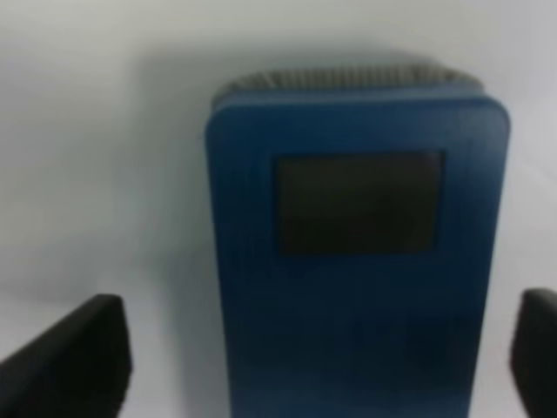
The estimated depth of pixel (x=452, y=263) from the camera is 4.0 inches.
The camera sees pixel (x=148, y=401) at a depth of 5.4 inches.
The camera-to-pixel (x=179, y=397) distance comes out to 5.3 inches.
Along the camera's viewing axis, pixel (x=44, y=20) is 4.1 inches out.
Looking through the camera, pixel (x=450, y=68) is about 4.3 inches away.
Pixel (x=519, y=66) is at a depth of 4.3 inches.
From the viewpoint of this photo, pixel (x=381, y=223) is 3.9 inches away.
